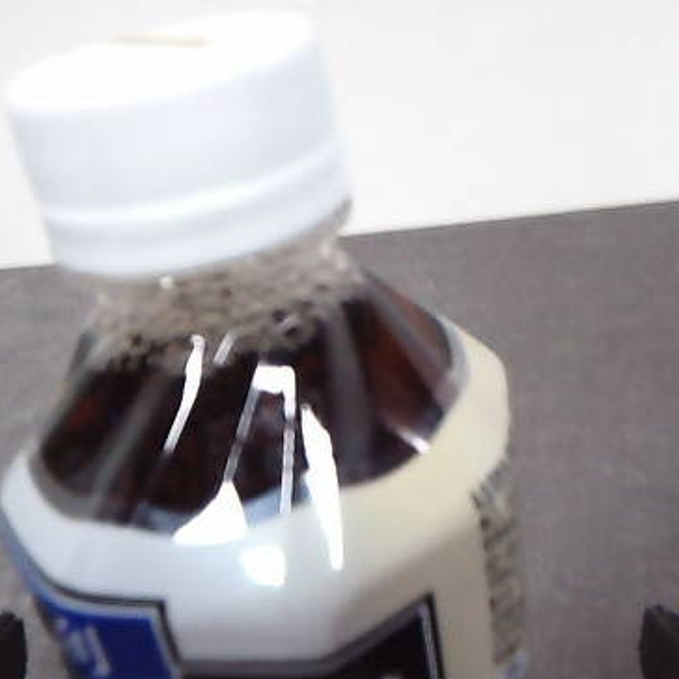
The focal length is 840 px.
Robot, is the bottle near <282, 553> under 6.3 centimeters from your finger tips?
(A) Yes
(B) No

A

